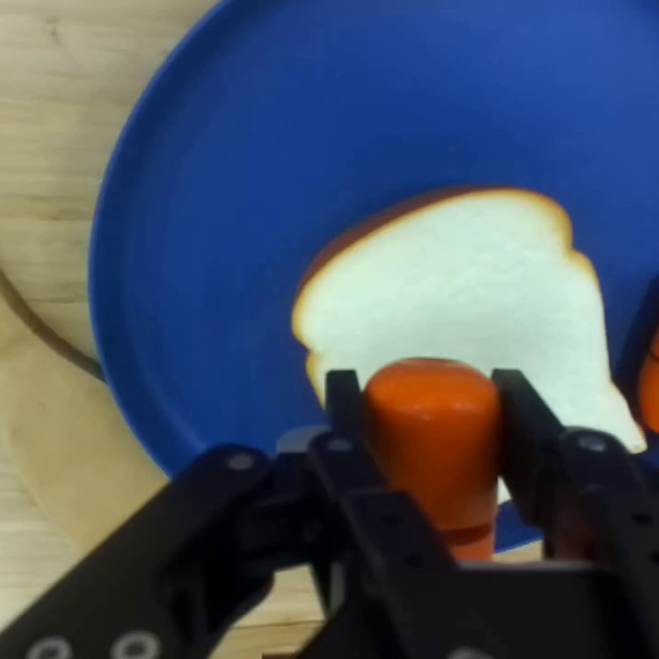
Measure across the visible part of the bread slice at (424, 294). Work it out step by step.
True size: about 10.8 cm
Opposite edges: (306, 274), (604, 325)
Size in pixels = sqrt((604 - 306)^2 + (325 - 274)^2) = 302 px
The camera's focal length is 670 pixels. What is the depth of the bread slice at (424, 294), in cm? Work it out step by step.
Distance = focal length * true size / size in pixels = 670 * 10.8 / 302 = 24.0 cm
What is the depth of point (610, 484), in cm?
10.9
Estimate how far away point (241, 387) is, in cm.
26.6
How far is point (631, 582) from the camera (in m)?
0.08
